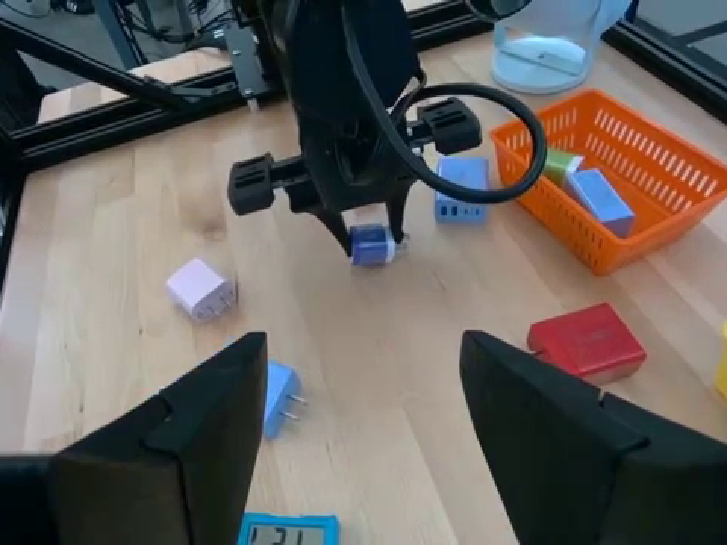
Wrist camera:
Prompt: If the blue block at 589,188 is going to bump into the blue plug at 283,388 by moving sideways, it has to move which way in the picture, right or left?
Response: left

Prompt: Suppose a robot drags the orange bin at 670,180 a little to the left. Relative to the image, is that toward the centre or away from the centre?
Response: toward the centre

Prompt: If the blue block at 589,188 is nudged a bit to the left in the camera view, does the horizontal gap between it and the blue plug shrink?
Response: yes

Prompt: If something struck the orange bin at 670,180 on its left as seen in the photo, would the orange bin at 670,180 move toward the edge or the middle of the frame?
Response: the edge

